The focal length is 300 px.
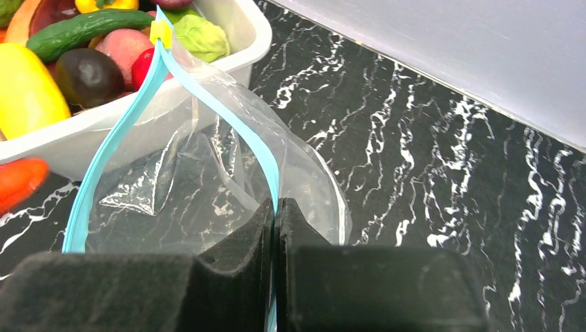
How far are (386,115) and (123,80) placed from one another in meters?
0.384

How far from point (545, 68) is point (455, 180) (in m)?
0.224

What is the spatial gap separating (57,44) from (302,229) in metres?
0.383

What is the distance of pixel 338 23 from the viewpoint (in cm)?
55.5

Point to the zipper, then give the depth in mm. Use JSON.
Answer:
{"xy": [228, 114], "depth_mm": 110}

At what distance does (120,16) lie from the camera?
0.348m

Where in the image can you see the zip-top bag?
(200, 187)

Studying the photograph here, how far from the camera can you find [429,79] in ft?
1.781

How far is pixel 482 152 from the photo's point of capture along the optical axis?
19.58 inches

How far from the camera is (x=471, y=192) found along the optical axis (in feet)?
1.527

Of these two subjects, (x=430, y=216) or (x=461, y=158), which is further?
(x=461, y=158)

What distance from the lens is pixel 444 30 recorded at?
0.486 meters

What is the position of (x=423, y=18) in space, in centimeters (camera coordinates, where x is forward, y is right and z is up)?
(48.4, 21.3, 24.6)

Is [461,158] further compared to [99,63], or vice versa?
[461,158]

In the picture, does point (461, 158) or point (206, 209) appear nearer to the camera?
point (206, 209)

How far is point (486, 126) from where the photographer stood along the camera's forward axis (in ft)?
1.705

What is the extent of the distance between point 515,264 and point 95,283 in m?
0.542

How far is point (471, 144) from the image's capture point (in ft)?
1.643

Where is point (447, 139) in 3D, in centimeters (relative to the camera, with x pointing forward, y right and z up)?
(49.8, 25.7, 5.0)
